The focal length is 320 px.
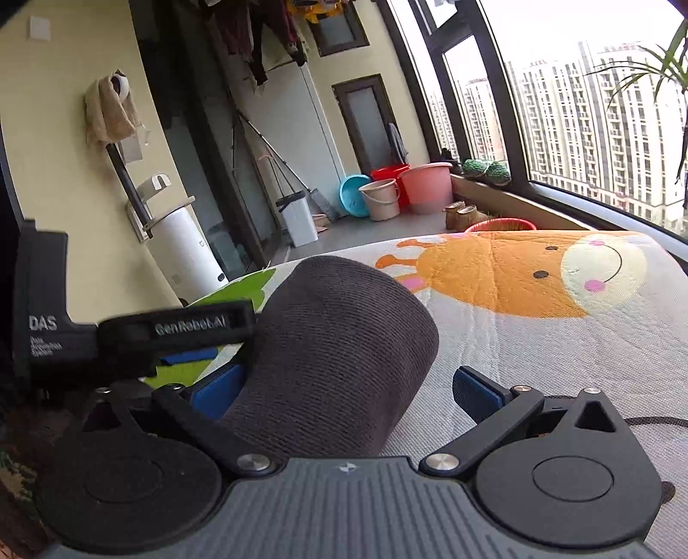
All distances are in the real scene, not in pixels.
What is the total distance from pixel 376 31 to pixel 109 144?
8.441 feet

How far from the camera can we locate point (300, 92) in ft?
7.564

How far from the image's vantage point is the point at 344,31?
2.105 meters

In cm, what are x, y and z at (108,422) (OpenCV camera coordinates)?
(-6.8, 3.7, 6.7)

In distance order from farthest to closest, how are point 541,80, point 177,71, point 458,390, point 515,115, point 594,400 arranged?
point 177,71 → point 515,115 → point 541,80 → point 458,390 → point 594,400

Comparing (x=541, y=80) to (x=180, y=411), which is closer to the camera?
(x=180, y=411)

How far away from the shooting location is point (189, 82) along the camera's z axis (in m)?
1.488

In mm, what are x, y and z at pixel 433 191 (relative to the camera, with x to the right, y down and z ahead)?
(594, -693, 2126)

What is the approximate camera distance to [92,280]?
521 millimetres

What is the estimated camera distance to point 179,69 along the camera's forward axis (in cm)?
144.3

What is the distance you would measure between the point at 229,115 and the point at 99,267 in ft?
7.592

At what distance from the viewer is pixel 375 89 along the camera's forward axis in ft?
7.780

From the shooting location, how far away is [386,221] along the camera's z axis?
2301 millimetres

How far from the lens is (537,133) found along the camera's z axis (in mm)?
1189

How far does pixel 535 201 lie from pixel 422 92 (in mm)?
1607

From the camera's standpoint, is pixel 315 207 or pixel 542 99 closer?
pixel 542 99

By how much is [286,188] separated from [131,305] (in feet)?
7.199

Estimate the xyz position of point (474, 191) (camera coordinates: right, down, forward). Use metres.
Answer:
(0.779, -0.618, 1.820)

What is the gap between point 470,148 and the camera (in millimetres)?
1928

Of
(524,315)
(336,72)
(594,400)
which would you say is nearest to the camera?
(594,400)

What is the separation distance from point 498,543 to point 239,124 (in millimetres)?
2910

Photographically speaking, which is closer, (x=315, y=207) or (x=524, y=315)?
(x=524, y=315)

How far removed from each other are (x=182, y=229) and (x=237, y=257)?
1407 mm
